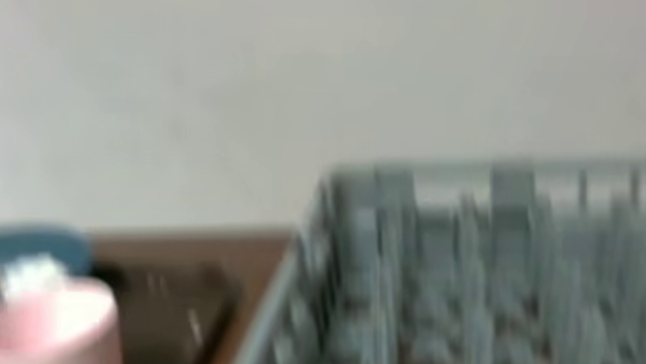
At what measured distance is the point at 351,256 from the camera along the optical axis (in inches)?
20.55

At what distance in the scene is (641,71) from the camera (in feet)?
1.834

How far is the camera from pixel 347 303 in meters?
0.489

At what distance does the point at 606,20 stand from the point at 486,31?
10.4 centimetres

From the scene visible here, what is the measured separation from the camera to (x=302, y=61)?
0.593 m

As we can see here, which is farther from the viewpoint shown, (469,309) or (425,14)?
(425,14)

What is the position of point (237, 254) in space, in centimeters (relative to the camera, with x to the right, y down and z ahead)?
(-8.4, 7.2, 60.6)

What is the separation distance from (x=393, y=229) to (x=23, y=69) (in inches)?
15.82

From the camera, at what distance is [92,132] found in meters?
0.643

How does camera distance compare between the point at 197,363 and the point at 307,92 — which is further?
the point at 307,92

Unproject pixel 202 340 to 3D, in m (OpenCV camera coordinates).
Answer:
(-0.091, 0.120, 0.463)

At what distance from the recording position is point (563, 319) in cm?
39.0

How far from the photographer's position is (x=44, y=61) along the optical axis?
624mm

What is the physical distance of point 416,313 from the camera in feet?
1.455

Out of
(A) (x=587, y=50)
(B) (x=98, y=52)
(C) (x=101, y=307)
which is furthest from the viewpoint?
(B) (x=98, y=52)

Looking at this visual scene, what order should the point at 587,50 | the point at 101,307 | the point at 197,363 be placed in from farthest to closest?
1. the point at 587,50
2. the point at 197,363
3. the point at 101,307

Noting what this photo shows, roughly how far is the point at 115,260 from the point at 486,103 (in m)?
0.390

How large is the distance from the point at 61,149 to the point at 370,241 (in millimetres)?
349

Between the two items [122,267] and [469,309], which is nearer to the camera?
[469,309]

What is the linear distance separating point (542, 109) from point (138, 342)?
1.350ft

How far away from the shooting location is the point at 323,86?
598mm

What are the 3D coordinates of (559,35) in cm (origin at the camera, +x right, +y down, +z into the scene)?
(21.1, -13.0, 55.8)

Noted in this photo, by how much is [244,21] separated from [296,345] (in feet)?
1.142
